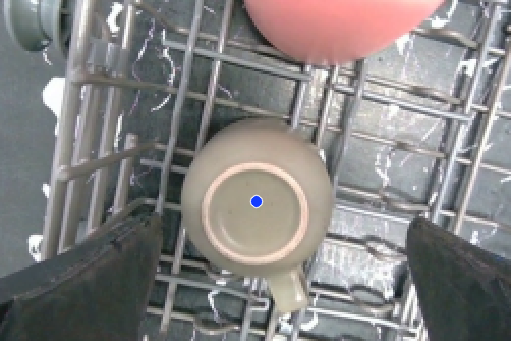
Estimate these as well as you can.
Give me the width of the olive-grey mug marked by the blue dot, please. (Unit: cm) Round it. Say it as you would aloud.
Six centimetres
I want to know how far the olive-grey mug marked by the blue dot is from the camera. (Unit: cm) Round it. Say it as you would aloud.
Fifteen centimetres
